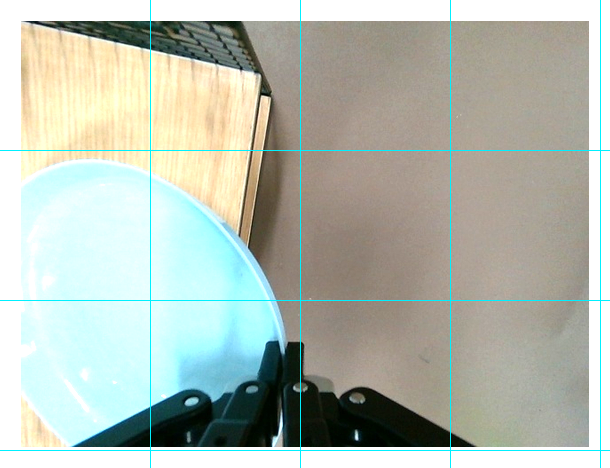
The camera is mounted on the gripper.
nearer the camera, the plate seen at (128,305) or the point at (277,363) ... The point at (277,363)
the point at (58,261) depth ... 0.18 meters
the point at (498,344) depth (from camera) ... 0.44 meters
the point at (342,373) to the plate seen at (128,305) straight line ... 0.34 meters
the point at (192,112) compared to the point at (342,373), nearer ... The point at (192,112)
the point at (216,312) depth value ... 0.17 meters
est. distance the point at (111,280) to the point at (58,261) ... 0.03 meters
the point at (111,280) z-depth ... 0.17 meters
